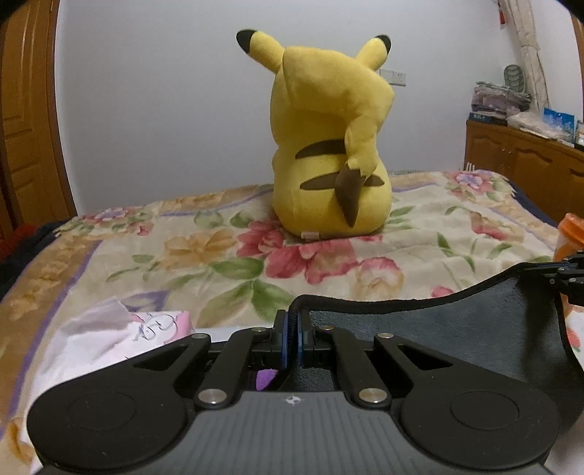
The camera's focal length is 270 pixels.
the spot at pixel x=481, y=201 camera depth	661 mm
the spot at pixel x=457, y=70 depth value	1224 mm
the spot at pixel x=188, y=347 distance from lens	83 mm
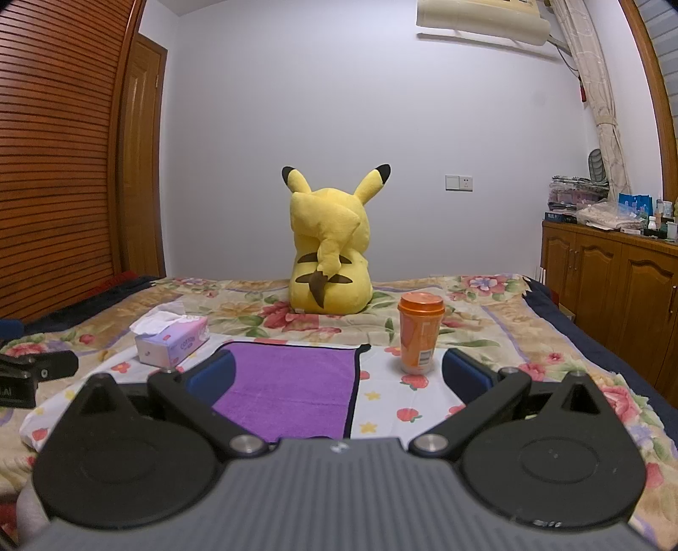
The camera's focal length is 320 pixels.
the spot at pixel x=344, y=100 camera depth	1686 mm
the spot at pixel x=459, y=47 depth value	1517 mm
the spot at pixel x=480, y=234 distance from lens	1785 mm
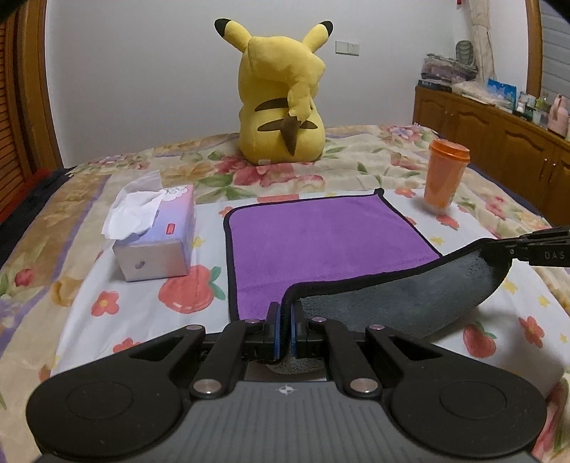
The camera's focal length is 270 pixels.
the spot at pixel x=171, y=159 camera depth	730 mm
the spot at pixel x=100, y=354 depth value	207 mm
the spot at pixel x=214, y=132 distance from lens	1499 mm
